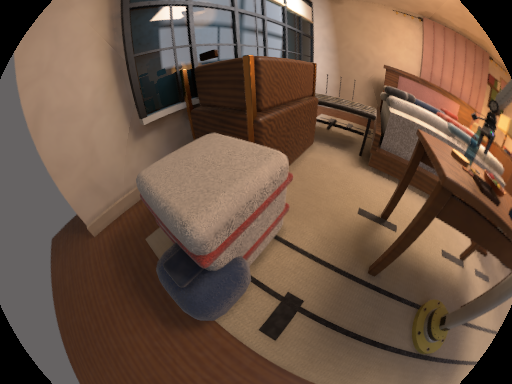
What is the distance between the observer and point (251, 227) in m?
0.66

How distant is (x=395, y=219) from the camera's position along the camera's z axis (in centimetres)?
100.9

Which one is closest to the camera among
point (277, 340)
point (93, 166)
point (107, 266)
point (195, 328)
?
point (277, 340)

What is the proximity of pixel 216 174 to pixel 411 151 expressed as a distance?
1818 mm

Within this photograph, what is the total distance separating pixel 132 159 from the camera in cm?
118.6

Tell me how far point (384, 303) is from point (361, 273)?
24.6 cm

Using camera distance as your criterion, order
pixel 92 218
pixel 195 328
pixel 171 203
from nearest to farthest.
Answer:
pixel 171 203
pixel 195 328
pixel 92 218

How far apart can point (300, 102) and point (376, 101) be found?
2.85 meters

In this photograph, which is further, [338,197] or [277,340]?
[338,197]

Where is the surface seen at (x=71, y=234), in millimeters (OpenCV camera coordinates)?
(-1977, 455, 974)

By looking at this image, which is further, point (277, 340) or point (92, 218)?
point (92, 218)

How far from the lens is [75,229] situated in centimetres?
102.8

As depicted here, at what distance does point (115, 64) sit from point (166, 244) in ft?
4.68

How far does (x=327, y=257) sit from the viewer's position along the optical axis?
875 millimetres

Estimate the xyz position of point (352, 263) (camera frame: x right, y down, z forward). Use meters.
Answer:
(0.570, 0.422, 0.821)

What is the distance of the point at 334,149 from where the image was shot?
182.9cm

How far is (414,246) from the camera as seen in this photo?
803 millimetres

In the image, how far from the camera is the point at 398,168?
1261mm

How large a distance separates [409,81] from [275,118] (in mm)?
3028

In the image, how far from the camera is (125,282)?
74.9 centimetres

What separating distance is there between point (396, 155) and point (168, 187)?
197.1 cm

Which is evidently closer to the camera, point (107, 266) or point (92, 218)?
point (107, 266)

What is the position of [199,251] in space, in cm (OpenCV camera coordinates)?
(-17.2, 18.2, 47.3)
